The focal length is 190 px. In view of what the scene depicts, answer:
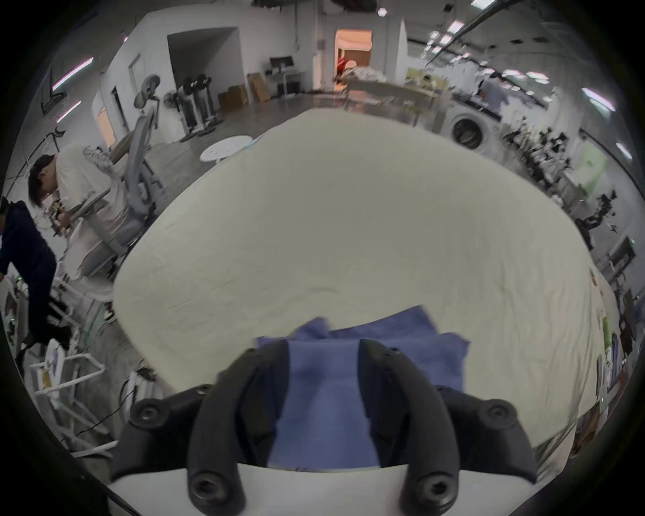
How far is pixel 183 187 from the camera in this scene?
1.593 meters

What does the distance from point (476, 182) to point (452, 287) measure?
445 millimetres

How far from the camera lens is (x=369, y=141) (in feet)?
1.862

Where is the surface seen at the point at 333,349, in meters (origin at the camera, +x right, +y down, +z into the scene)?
(0.012, 0.098, 0.190)

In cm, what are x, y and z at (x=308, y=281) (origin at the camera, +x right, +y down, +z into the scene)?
(-2.0, 3.1, 25.8)

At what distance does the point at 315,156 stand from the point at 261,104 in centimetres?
511.3

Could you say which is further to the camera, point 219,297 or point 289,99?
point 289,99

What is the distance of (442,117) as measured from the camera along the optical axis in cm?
128.7

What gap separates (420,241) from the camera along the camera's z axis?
0.300 meters

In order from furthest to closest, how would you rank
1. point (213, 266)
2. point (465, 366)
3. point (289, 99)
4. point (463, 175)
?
1. point (289, 99)
2. point (463, 175)
3. point (213, 266)
4. point (465, 366)

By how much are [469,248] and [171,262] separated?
55.2cm

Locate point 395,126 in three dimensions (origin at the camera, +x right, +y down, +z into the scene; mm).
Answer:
(342, -627, 719)

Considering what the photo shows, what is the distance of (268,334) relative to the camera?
215 millimetres

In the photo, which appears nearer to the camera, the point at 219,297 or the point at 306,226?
the point at 219,297

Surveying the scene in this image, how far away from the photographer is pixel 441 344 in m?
0.191

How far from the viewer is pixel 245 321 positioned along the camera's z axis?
22.4 cm

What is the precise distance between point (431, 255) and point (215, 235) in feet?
1.231

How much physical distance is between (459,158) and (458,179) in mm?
233

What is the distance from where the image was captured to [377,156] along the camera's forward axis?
48.9 cm

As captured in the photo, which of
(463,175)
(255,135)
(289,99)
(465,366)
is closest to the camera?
(465,366)

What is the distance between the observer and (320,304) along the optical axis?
239 mm

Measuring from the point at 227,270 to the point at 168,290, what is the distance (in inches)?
4.52
